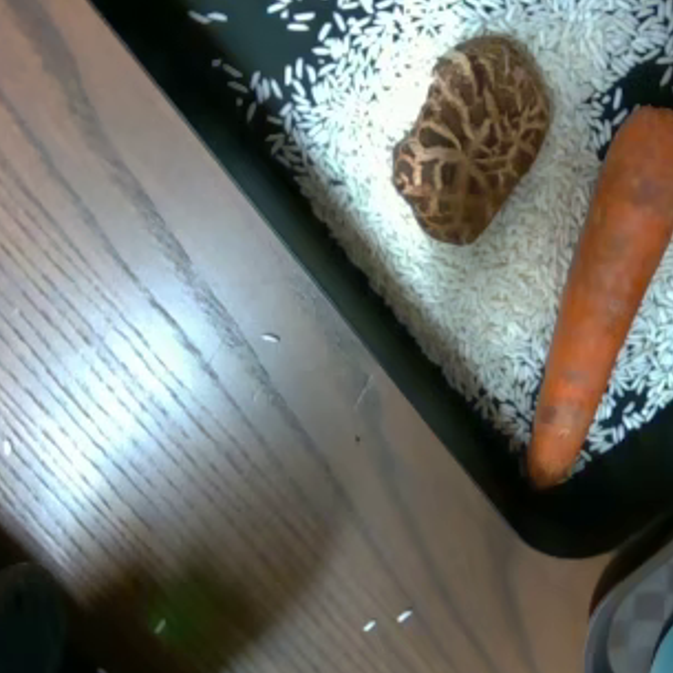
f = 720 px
In the picture, does the path from the black tray @ (647, 486) to the carrot go down or up? up
Centring the black tray @ (647, 486) horizontally in the frame: does it need to travel right or left? left
Is the carrot narrow enough for fingers limited to a 6 cm opening? True or false? true
